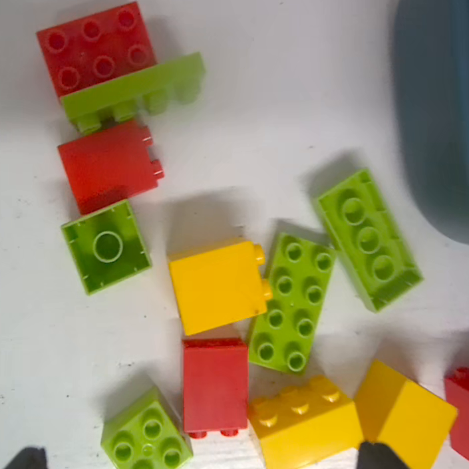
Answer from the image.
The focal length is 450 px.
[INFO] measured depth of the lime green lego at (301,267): 22.8 centimetres.
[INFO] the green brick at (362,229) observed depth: 22.8 centimetres.
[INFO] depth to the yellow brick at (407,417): 21.2 centimetres.
